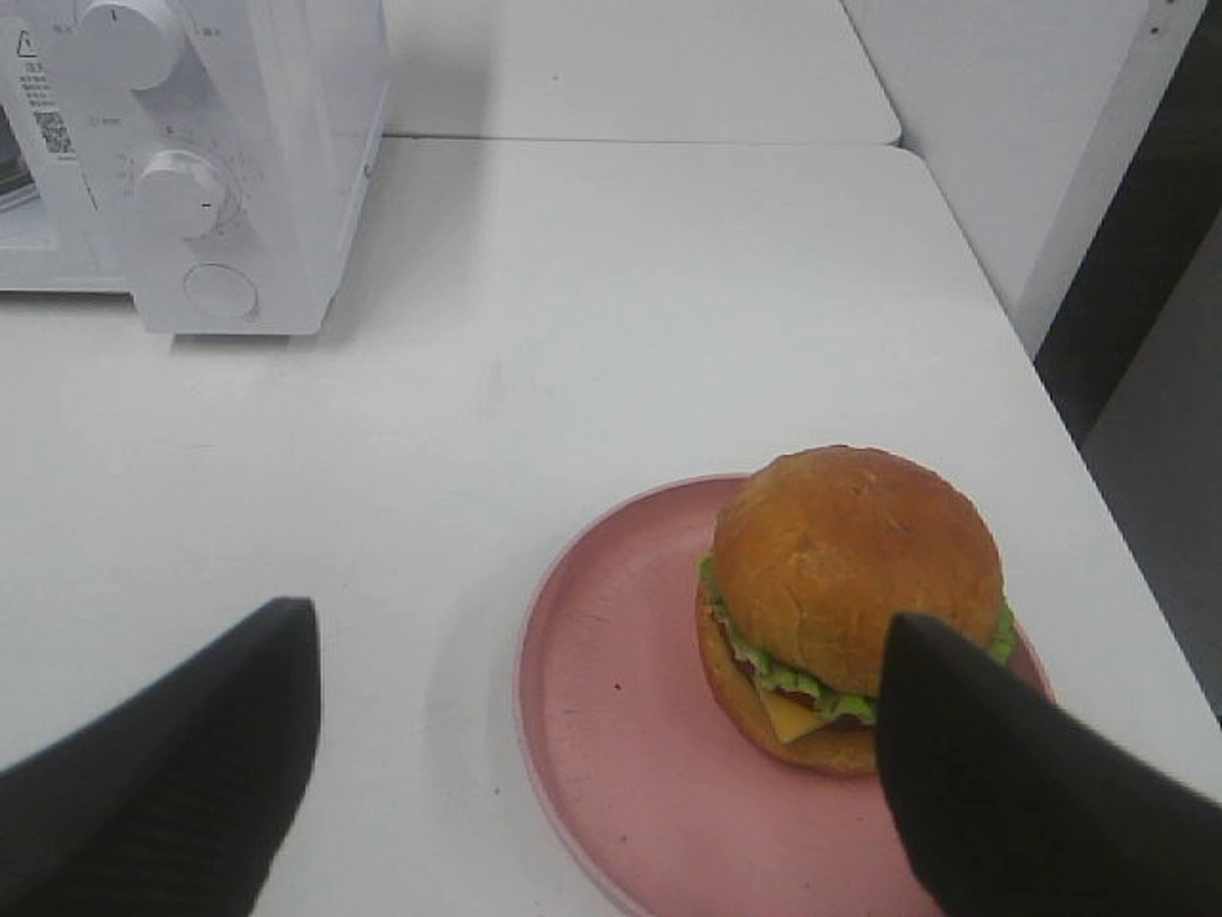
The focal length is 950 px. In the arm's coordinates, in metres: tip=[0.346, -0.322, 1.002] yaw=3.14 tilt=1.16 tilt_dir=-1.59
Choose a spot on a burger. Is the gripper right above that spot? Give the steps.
Burger: at (854, 604)
Where the gripper would land: below the image
Error right in the image ≈ 0.089 m
Error up in the image ≈ 0.116 m
Image right, in the arm's axes = (cos(yaw), sin(yaw)) = (cos(3.14), sin(3.14)) = (-1.000, 0.002)
Image up, in the arm's axes = (-sin(yaw), cos(yaw)) = (-0.002, -1.000)
Move = error right * image right + error up * image up = 0.089 * (-1.000, 0.002) + 0.116 * (-0.002, -1.000) = (-0.089, -0.116) m
Target = tip + move = (0.346, -0.322) + (-0.089, -0.116) = (0.257, -0.438) m
Length of the move = sqrt((-0.089)^2 + (-0.116)^2) = 0.146 m
Lined up (within 0.02 m)? 0.146 >= 0.02, so no
